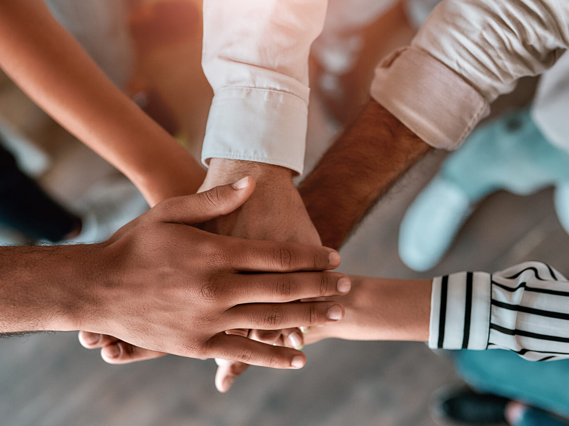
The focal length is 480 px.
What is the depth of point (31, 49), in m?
0.62
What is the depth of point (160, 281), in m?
0.50
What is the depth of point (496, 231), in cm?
94.9
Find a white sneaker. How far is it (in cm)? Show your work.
Position in the image: (432, 224)
Edge pixels: (409, 266), (453, 184)
Size in pixels = √((453 − 409)² + (266 − 184)²) = 93 px
Real size ≈ 17.7 cm
Depth = focal length × real size ÷ size in pixels = 480 × 17.7 ÷ 93 = 91.4 cm
